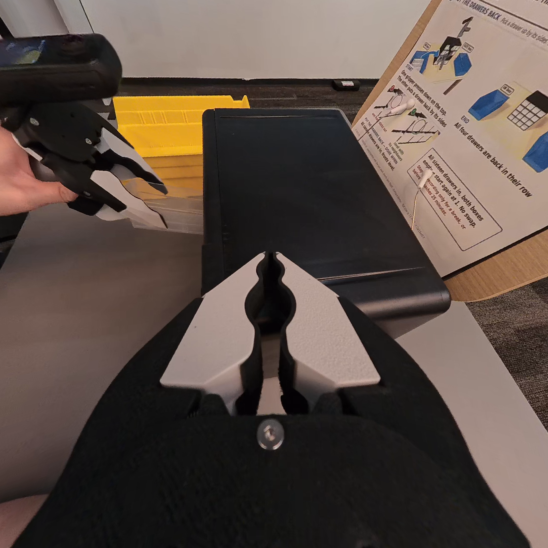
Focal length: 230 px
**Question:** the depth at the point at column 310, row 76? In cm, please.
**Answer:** Around 247.2 centimeters.

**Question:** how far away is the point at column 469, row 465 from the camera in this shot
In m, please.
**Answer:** The depth is 0.049 meters.

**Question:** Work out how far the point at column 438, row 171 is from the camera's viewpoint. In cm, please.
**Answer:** 25.6 centimeters from the camera.

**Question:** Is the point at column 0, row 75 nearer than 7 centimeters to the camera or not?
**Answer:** Nope

